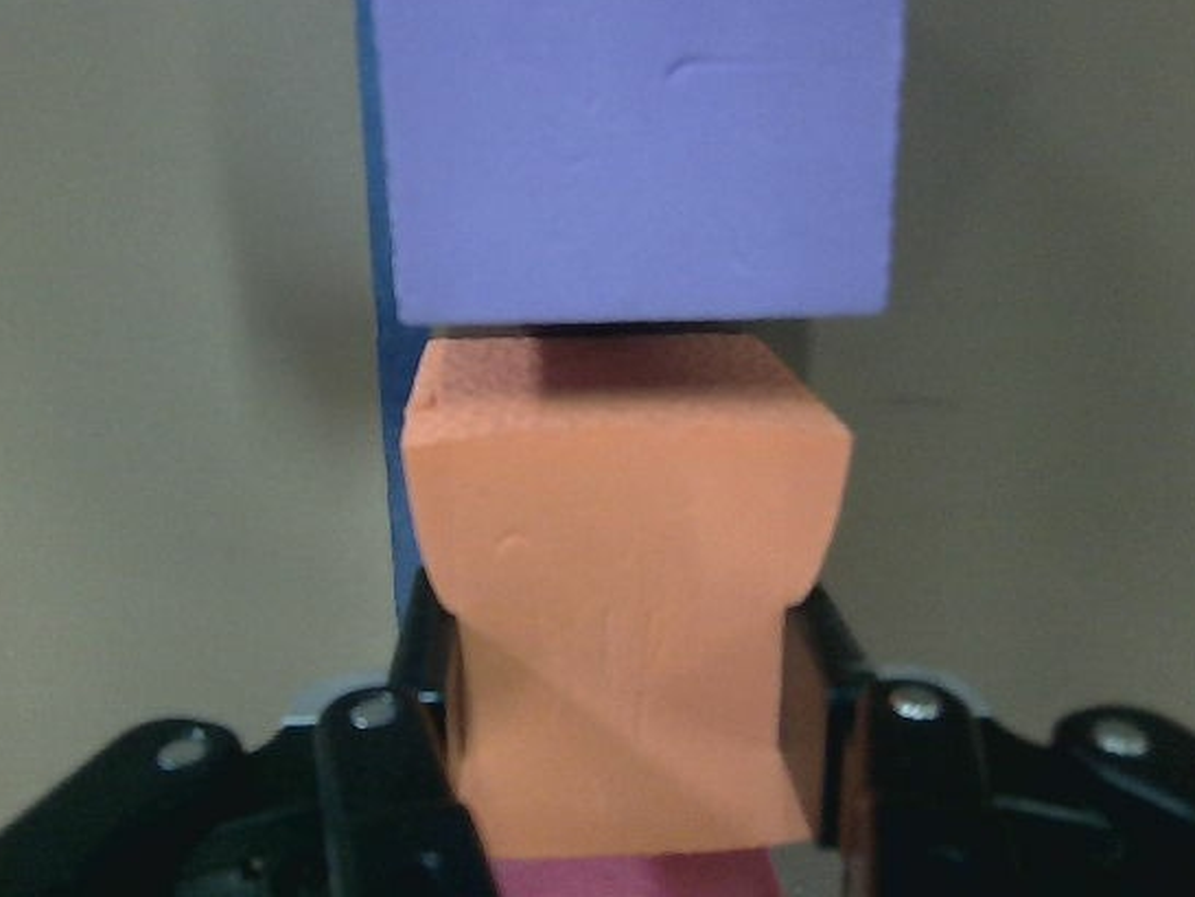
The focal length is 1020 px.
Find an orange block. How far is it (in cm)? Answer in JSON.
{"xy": [624, 497], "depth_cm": 13.4}
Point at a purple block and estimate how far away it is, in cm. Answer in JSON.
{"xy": [640, 42], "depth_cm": 11.5}
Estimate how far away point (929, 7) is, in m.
0.175
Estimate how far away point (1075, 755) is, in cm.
10.2
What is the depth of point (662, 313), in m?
0.122
